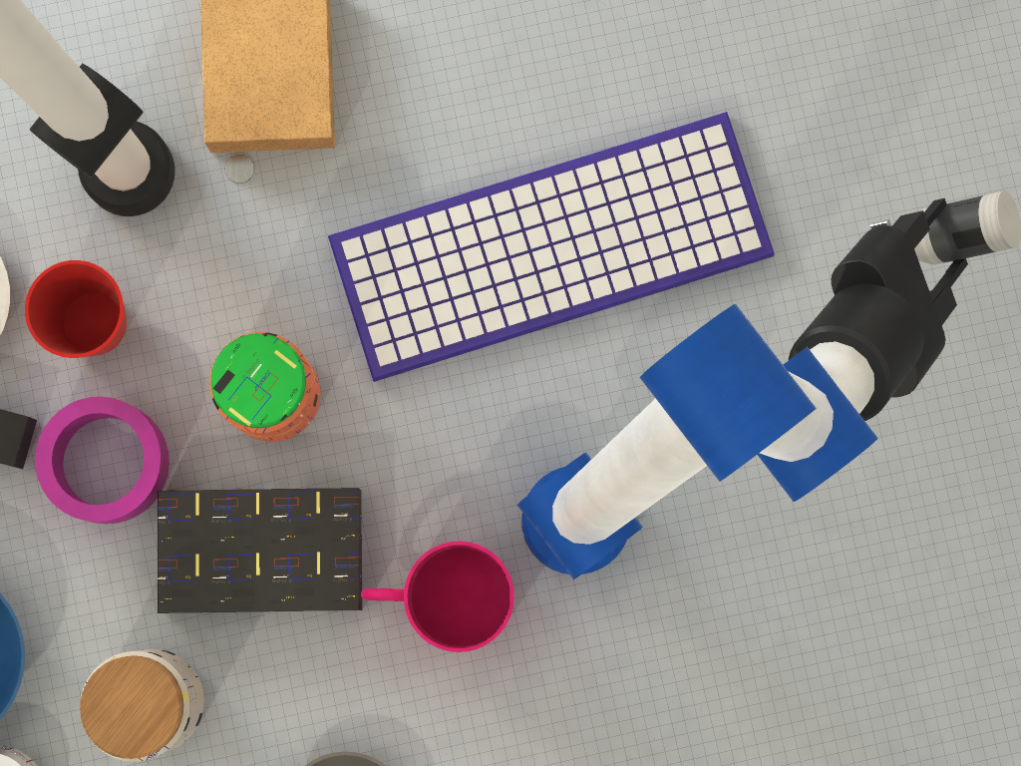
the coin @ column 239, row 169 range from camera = 1.9 m
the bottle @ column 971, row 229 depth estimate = 1.6 m
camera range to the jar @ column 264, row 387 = 1.7 m
